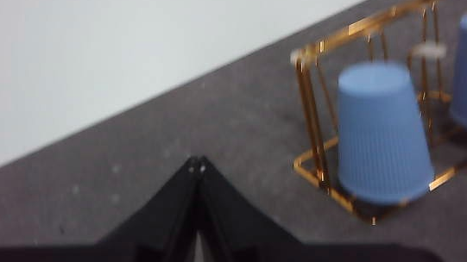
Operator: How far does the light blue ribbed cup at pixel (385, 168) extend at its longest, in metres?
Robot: 0.124 m.
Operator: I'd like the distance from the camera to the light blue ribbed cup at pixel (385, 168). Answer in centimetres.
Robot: 33.5 cm.
